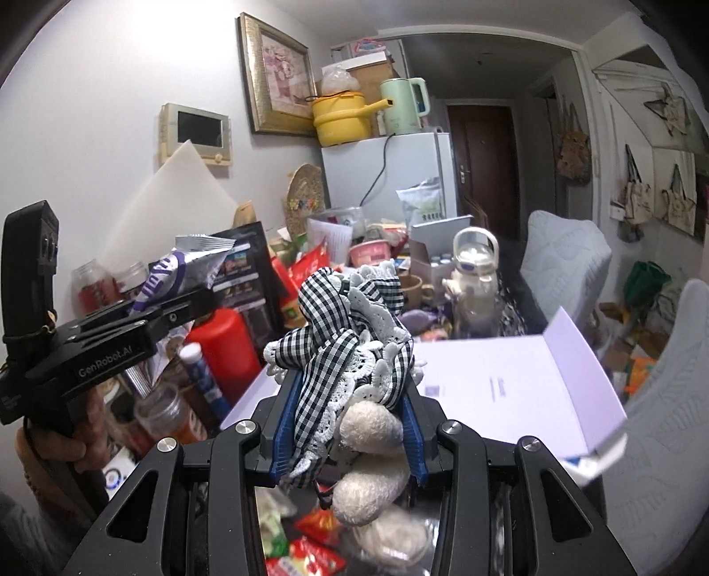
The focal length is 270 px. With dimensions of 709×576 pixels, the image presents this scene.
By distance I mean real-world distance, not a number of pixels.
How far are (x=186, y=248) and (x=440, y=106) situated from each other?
13.138 ft

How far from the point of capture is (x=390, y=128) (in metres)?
0.896

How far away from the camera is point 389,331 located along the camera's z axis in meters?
0.111

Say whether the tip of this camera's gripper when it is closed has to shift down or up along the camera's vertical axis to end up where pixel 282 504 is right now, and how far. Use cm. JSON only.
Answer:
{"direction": "down", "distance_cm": 18.3}

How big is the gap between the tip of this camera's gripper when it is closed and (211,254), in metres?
0.127

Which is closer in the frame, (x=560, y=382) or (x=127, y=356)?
(x=127, y=356)

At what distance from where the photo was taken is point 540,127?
2046 millimetres

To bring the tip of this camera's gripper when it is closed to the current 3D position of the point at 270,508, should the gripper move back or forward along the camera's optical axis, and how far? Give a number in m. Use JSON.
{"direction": "forward", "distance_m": 0.094}

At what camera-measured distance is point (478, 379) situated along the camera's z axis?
1.021 feet

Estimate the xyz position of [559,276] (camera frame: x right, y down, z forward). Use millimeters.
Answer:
(520, -62, 525)

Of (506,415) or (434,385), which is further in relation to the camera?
(434,385)

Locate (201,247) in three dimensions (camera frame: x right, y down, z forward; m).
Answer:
(-0.106, -0.040, 0.173)

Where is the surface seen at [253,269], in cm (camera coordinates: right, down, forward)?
(-16.7, -5.7, 45.4)

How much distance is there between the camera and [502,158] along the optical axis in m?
2.894

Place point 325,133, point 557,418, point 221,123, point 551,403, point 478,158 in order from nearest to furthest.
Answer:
1. point 557,418
2. point 551,403
3. point 221,123
4. point 325,133
5. point 478,158

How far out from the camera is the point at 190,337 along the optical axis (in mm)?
357

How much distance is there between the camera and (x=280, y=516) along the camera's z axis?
0.214 meters

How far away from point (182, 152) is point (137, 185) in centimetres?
13.2

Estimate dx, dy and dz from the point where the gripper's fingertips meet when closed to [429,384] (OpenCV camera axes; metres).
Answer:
(0.102, 0.069, 0.200)

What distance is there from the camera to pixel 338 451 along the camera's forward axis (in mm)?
96

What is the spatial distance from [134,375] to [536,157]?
12.184 ft

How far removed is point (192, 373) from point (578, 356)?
518 mm

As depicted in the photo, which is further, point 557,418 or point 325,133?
point 325,133

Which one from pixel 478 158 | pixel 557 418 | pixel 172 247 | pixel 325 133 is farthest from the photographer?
pixel 478 158

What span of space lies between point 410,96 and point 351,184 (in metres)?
0.441

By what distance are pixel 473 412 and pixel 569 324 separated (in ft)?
0.613

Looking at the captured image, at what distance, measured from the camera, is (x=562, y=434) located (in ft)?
0.637
